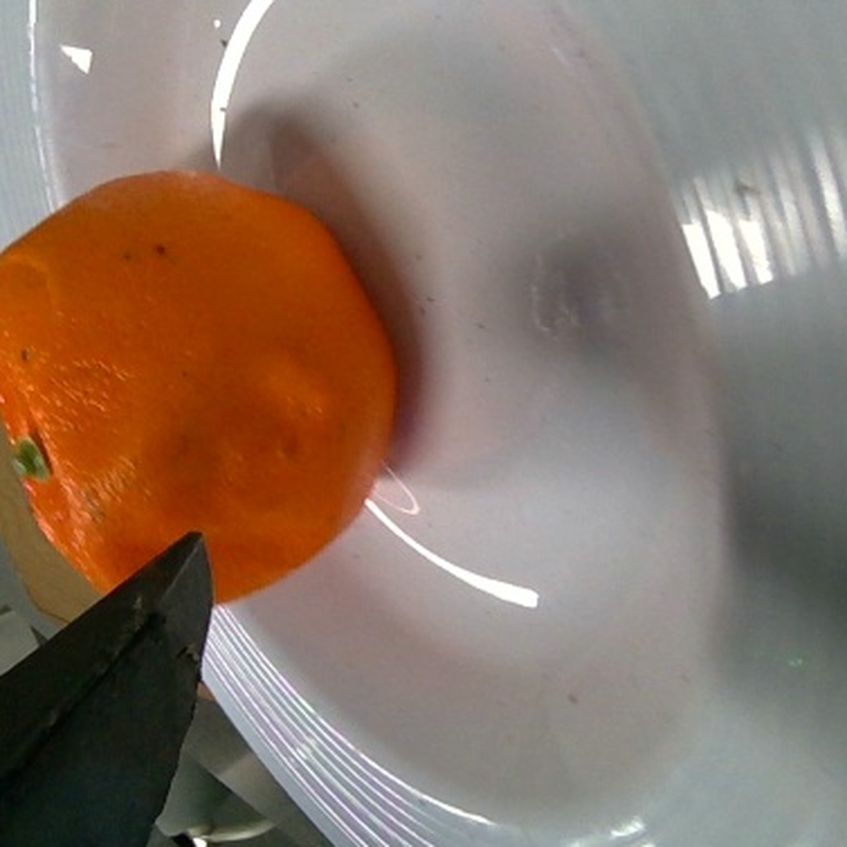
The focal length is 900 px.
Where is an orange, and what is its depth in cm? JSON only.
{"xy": [183, 347], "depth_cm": 13.0}
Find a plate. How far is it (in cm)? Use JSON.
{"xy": [823, 351], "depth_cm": 7.4}
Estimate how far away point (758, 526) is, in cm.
8.6
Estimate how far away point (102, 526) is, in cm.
13.1
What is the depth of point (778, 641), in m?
0.089
